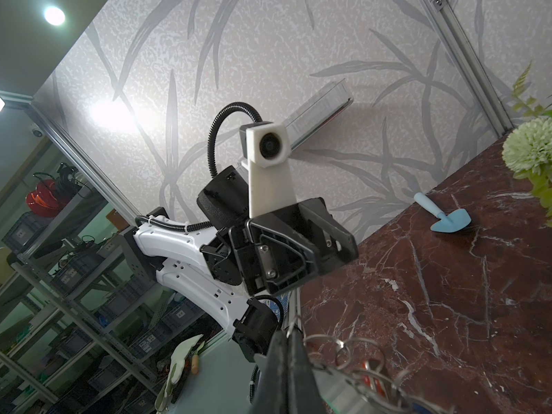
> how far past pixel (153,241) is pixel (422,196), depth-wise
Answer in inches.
7.2
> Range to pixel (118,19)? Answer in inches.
26.1
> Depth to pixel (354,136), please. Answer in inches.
27.4
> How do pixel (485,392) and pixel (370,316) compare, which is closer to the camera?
pixel (485,392)
